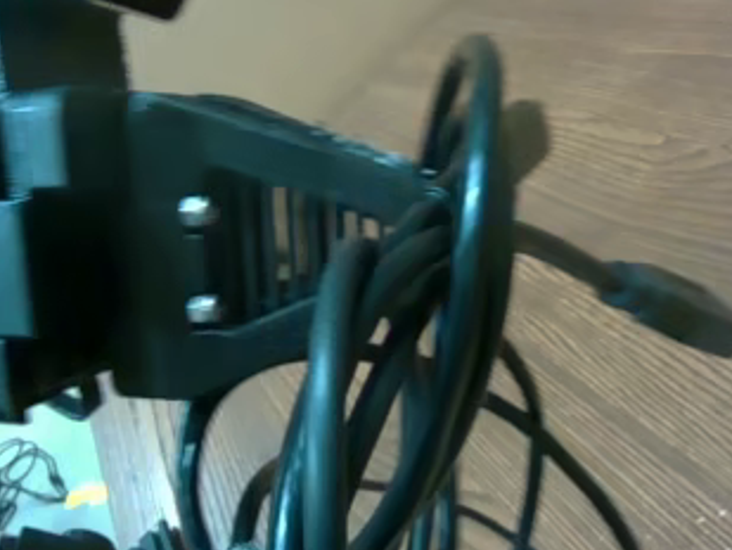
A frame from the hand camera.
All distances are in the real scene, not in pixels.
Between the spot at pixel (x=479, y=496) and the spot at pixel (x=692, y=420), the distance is 13.1 centimeters.
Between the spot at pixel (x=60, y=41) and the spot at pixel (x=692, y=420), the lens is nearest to the spot at pixel (x=60, y=41).
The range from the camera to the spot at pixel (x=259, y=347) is 16.4 centimeters.
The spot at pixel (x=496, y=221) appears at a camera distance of 10.3 centimeters.
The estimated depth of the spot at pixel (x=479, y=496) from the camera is 47.2 centimeters.
